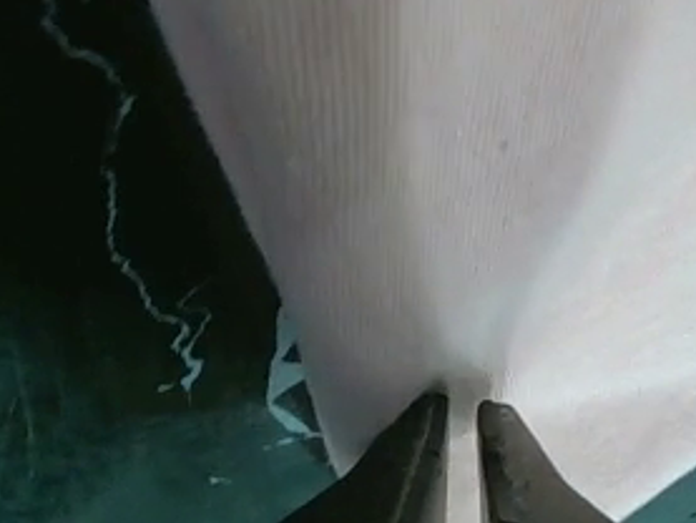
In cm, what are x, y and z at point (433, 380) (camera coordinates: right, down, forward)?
(1.2, 1.6, 13.3)

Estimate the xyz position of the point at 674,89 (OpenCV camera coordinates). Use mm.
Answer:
(40, -21, 117)

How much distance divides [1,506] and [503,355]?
0.07 m

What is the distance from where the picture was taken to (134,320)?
10.7 cm

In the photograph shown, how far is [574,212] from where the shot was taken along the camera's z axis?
124 millimetres

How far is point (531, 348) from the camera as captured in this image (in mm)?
140

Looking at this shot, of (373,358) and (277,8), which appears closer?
(277,8)

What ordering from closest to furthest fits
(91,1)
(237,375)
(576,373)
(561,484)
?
1. (91,1)
2. (561,484)
3. (237,375)
4. (576,373)

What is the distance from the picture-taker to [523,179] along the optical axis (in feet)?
0.37

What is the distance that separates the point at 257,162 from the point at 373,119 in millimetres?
12

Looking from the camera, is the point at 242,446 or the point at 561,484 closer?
the point at 561,484

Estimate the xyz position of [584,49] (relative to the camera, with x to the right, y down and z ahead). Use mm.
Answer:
(26, -23, 104)

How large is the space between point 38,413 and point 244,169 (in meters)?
0.04

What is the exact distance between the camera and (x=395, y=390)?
5.18 inches

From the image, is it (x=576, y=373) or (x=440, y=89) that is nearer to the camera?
(x=440, y=89)

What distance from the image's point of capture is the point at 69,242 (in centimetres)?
9.5

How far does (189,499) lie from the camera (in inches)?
5.45

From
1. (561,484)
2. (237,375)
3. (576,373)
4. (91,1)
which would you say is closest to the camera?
(91,1)

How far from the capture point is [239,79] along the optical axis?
0.09 meters

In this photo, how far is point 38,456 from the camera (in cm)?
11.5

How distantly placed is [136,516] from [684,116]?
89mm

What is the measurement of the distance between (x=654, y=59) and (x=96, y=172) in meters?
0.06

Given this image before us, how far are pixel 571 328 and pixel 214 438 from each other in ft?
0.17
